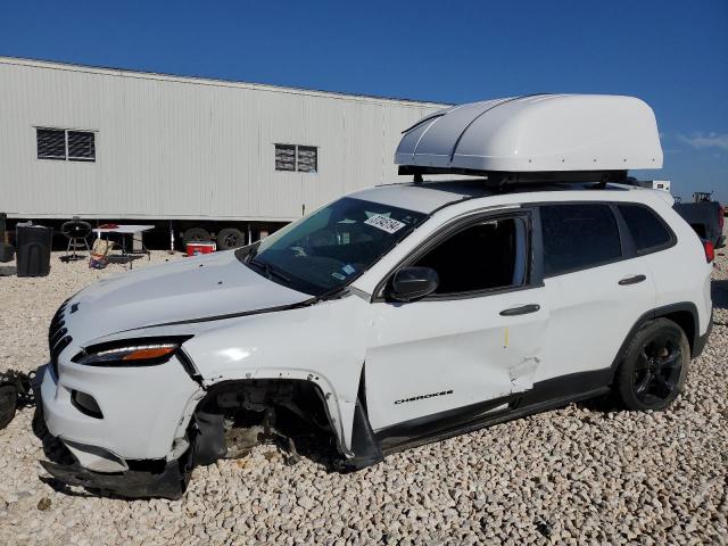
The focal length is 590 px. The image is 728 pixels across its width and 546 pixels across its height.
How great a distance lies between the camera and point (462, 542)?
9.47ft

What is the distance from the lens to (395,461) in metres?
3.57

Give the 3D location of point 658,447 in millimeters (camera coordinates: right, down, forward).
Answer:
(1920, 1140, 3869)

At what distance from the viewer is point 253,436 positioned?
3.33 meters

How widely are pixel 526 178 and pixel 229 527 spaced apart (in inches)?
107

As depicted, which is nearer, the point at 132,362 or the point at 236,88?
the point at 132,362

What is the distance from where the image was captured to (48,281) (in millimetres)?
9789

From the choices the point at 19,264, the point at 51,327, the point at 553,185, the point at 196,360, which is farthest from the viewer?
the point at 19,264

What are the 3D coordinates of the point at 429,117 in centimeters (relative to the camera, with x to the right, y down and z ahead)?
(52, -124, 473)

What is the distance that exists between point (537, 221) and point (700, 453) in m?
1.84

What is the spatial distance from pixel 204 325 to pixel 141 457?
2.25 feet

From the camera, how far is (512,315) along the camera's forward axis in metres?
3.47

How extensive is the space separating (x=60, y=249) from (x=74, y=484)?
1277 centimetres

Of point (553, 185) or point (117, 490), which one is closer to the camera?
point (117, 490)

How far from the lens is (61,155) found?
12742 mm

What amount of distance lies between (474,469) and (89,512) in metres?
2.13

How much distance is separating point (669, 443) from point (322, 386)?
8.15 feet

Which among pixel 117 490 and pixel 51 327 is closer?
pixel 117 490

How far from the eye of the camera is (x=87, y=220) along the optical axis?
13.2 m

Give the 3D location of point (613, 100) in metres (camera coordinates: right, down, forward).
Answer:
(1.69, -1.16, 4.00)

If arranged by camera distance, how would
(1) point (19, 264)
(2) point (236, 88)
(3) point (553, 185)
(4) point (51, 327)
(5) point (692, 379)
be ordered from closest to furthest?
1. (4) point (51, 327)
2. (3) point (553, 185)
3. (5) point (692, 379)
4. (1) point (19, 264)
5. (2) point (236, 88)

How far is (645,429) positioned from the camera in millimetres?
4109

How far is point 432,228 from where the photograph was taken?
3.40 meters
